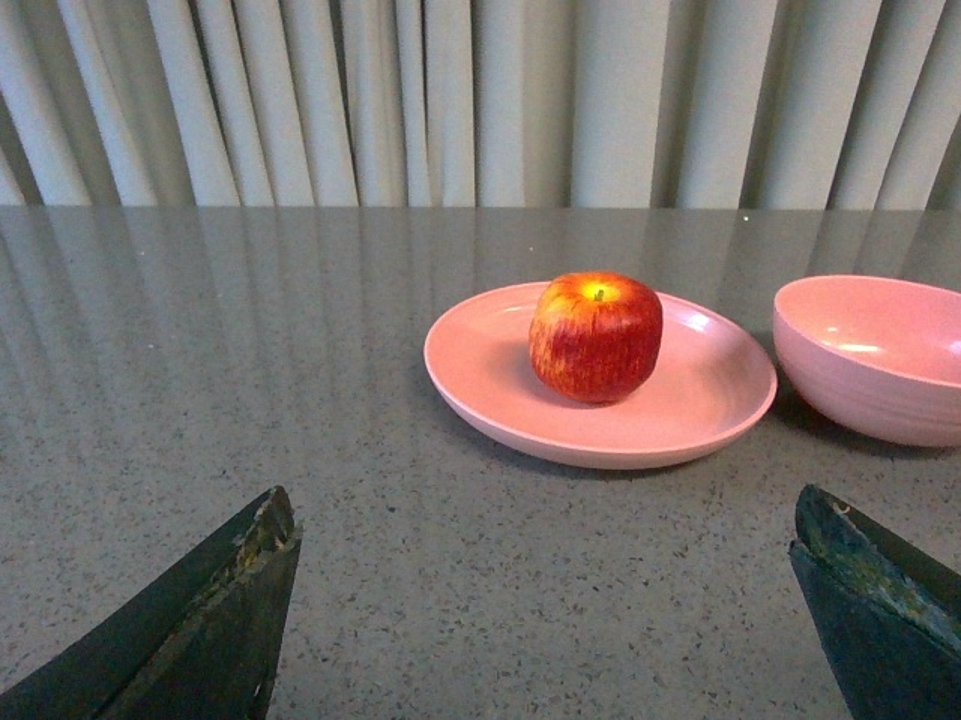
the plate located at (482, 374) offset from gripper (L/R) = left: 0.7 cm
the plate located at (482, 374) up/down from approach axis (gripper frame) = down: 11.1 cm
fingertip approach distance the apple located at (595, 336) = 18.5 cm
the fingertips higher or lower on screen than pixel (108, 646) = higher
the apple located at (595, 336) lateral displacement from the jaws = right: 4.8 cm
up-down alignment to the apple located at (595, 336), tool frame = down: 6.4 cm
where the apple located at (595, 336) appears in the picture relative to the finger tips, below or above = above
